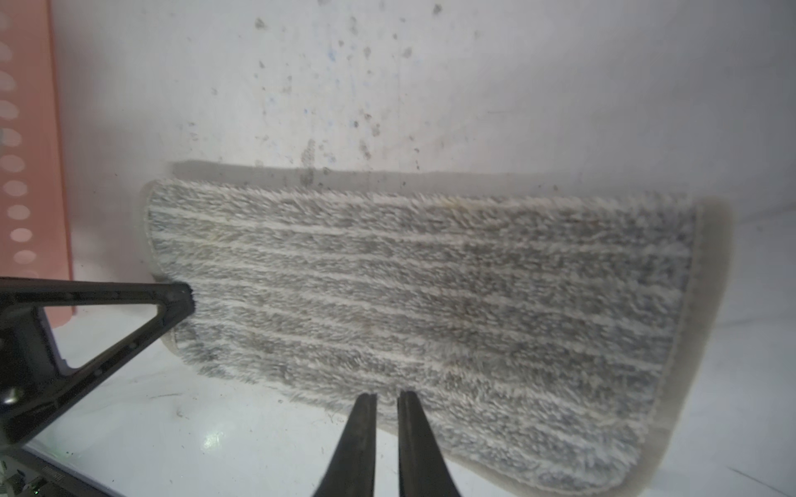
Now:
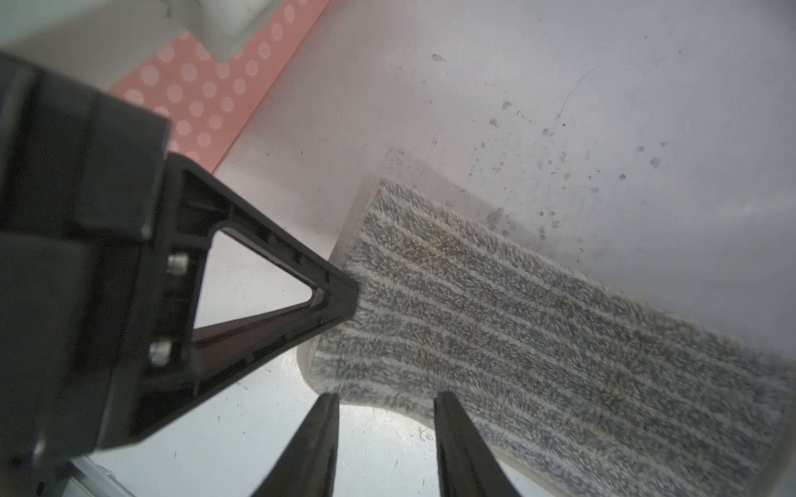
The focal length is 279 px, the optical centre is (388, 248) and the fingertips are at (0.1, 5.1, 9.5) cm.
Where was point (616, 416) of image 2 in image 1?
[477, 351]
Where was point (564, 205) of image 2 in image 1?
[378, 98]
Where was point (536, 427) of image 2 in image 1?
[394, 387]
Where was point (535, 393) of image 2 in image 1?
[386, 350]
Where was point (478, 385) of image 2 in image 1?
[318, 359]
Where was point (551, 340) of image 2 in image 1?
[381, 287]
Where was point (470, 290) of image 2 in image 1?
[272, 264]
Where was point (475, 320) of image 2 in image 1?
[294, 290]
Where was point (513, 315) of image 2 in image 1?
[329, 273]
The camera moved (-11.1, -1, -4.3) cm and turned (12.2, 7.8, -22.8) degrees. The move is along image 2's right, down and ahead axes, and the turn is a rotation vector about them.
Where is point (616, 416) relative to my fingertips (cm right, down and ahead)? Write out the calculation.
Same point in image 1: (477, 351)
Lens distortion: small
Without the rotation = (477, 351) rotated by (-12.2, -7.8, 22.8) degrees = (383, 443)
Disparity in x = 383 - 616 = -233 px
Pixels from centre = 383 - 388 = -5 px
Depth = (focal length · move right - pixels from centre · move ahead) / disparity = (279 · (-11.1) - (-5) · (-4.3)) / (-233) = (-3096.9 - 21.5) / (-233) = -3118.4 / (-233) = 13.4 cm
Right of the camera ≈ 11.0 cm
Down from the camera ≈ 7.6 cm
Offset = (right, down, depth) - fingertips = (11.0, 7.6, 13.4) - (0.1, 5.1, 9.5) = (10.9, 2.5, 3.9) cm
If I closed now, would that point be between the fingertips? no
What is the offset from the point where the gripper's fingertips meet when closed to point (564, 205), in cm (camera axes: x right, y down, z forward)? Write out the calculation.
Same point in image 1: (378, 98)
Lens distortion: small
Without the rotation = (378, 98) rotated by (-12.2, -7.8, 22.8) degrees = (386, 166)
Disparity in x = 386 - 564 = -178 px
Pixels from centre = 386 - 388 = -2 px
Depth = (focal length · move right - pixels from centre · move ahead) / disparity = (279 · (-11.1) - (-2) · (-4.3)) / (-178) = (-3096.9 - 8.6) / (-178) = -3105.5 / (-178) = 17.4 cm
Right of the camera ≈ 11.0 cm
Down from the camera ≈ -2.5 cm
Offset = (right, down, depth) - fingertips = (11.0, -2.5, 17.4) - (0.1, 5.1, 9.5) = (10.9, -7.6, 7.9) cm
If I closed now, would that point be between the fingertips? no
